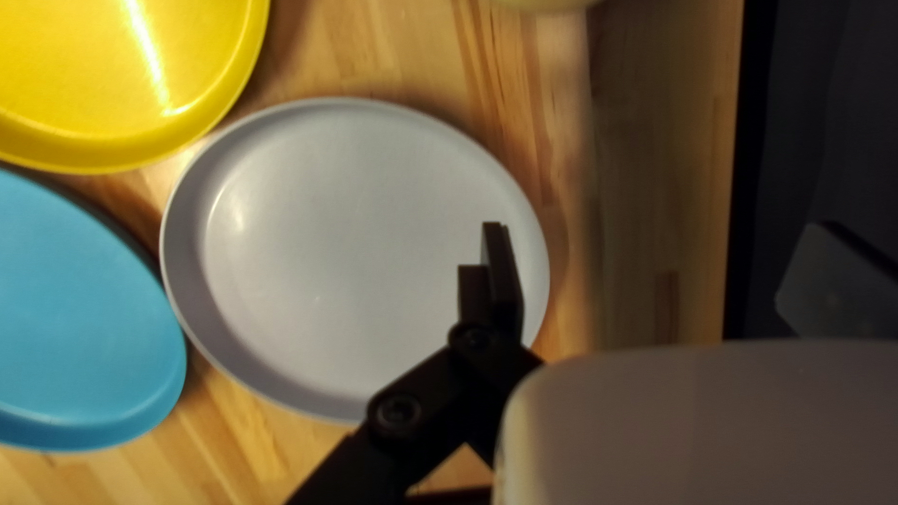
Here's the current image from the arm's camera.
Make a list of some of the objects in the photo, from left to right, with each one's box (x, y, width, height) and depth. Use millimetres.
- yellow plate: [0, 0, 268, 174], 287 mm
- blue plate: [0, 168, 186, 283], 378 mm
- gray plate: [160, 98, 389, 324], 337 mm

